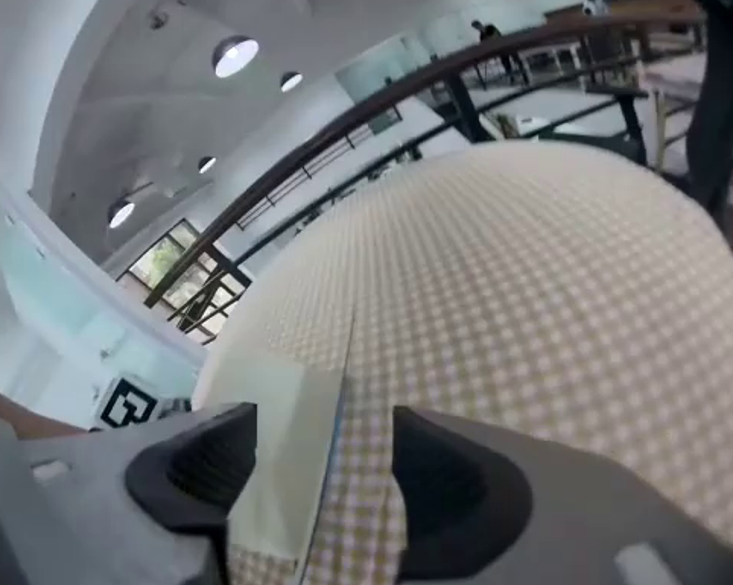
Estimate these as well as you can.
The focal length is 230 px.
nearer the camera, the surface at (231, 163) or the surface at (213, 105) - the surface at (213, 105)
true distance the surface at (231, 163) to the surface at (388, 263) - 8.64 m
distance camera to the surface at (467, 382) - 0.21 m
the surface at (388, 263) or the surface at (376, 134) nearer camera - the surface at (388, 263)
